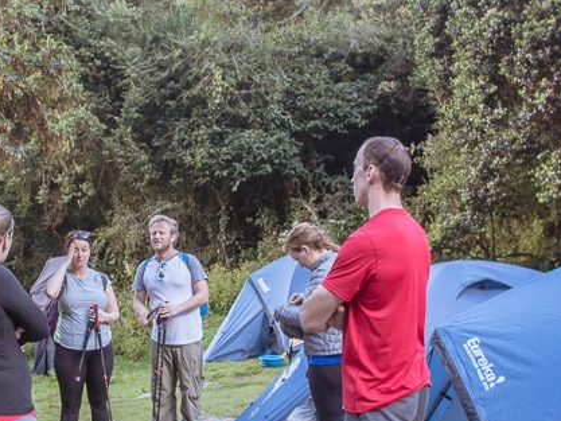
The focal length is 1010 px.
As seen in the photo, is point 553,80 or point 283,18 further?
point 283,18

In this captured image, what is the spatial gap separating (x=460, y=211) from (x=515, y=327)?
10.9m

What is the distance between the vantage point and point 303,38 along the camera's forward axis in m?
20.7

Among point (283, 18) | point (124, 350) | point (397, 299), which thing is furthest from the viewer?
point (283, 18)

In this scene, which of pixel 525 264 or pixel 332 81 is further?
pixel 332 81

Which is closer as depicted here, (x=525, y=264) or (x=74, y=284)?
(x=74, y=284)

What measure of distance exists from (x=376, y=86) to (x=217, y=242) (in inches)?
172

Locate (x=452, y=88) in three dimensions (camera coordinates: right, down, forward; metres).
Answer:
(2.64, -1.88, 16.09)

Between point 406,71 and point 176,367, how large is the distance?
13.3 meters

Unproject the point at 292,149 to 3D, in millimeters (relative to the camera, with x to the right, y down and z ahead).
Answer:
(211, -1143, 19439)

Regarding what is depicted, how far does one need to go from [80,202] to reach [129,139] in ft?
7.86

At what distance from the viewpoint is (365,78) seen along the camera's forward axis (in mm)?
20367

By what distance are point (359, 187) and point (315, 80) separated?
1621cm

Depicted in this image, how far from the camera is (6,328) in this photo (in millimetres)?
4327

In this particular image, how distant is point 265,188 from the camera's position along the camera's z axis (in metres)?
20.1

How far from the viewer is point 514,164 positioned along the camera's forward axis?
13.7 meters

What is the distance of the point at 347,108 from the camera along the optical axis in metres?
19.8

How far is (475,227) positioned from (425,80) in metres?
4.14

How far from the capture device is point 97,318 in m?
6.66

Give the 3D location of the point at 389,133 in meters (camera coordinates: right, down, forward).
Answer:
(2.10, -1.48, 20.11)

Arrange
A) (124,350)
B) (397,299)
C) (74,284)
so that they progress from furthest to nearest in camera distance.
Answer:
(124,350)
(74,284)
(397,299)

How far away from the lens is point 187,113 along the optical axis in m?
20.4

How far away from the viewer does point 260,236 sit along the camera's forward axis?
2020 cm
